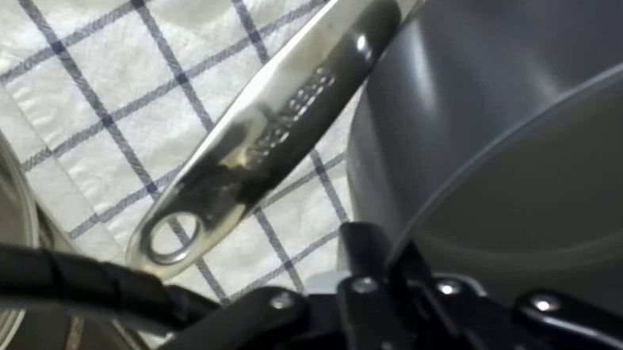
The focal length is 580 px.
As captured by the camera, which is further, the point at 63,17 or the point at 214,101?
the point at 214,101

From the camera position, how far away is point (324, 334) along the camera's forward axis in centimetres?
12.0

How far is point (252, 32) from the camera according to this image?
269mm

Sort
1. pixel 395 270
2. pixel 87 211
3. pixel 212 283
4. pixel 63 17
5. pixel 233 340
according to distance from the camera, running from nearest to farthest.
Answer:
pixel 233 340, pixel 395 270, pixel 63 17, pixel 87 211, pixel 212 283

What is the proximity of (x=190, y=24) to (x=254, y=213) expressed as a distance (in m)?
0.098

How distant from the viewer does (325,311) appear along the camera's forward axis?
0.418ft

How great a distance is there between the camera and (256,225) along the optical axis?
0.982 feet

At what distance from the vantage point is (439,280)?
13.5 cm

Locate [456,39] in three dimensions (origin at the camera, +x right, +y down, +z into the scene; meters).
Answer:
(0.033, -0.031, 0.141)

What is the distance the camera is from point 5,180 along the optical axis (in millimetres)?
250

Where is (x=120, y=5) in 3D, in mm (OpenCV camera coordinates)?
(-81, -72, 245)

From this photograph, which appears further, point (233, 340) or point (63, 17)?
point (63, 17)

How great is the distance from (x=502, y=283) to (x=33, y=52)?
0.216 meters

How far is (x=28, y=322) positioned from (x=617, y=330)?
0.815ft

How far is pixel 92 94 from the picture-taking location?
9.86 inches

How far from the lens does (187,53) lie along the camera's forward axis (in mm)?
261
